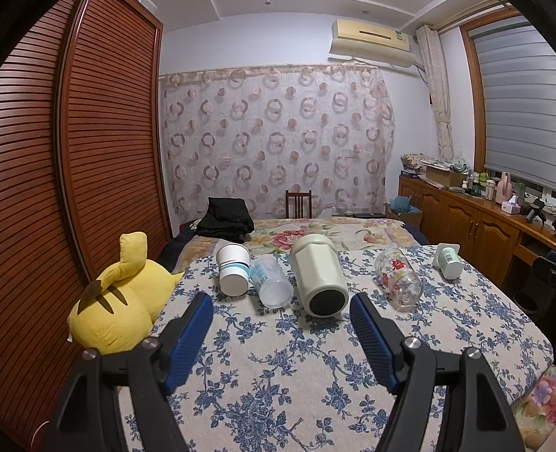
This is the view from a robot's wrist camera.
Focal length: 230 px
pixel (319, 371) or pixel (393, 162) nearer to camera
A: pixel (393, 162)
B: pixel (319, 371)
B

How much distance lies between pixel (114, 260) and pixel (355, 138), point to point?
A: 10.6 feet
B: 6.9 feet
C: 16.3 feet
B

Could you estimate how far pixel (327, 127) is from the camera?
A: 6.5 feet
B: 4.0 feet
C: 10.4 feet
A

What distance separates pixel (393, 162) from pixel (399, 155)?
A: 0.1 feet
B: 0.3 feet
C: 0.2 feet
B

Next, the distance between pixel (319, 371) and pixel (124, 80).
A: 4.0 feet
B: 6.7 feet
A

